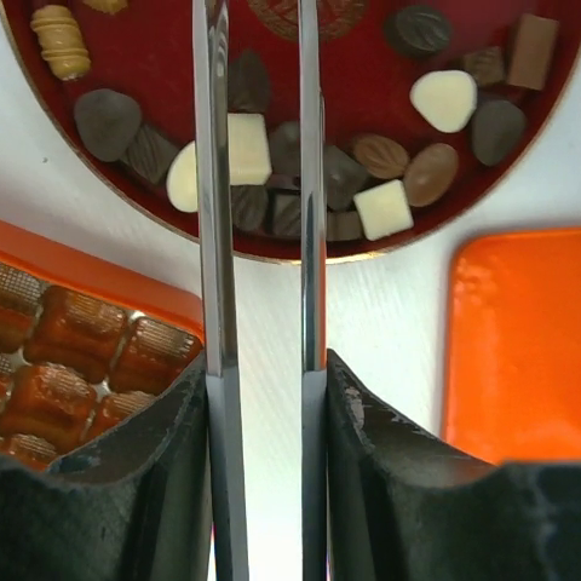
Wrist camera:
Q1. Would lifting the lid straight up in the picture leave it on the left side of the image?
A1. no

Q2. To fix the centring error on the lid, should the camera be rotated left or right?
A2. right

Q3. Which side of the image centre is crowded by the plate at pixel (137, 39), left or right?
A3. left

